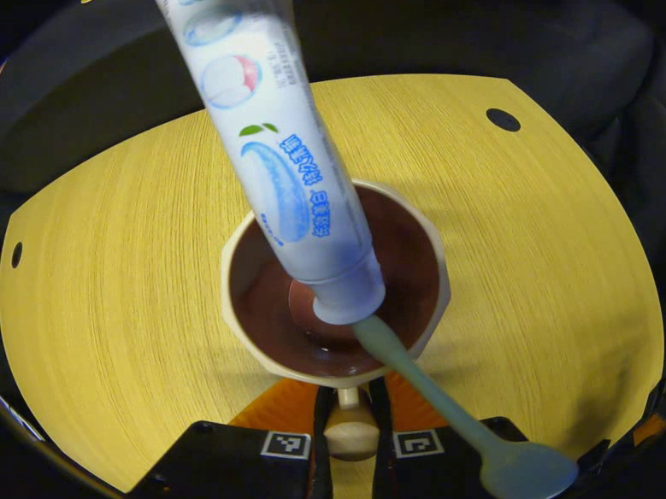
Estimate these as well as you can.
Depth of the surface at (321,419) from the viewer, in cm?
~8.4 cm.
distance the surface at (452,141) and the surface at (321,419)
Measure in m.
~0.354 m.
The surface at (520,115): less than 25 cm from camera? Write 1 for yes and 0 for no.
0
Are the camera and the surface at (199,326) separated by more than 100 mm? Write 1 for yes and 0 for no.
1
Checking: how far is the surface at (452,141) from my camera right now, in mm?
~302 mm.
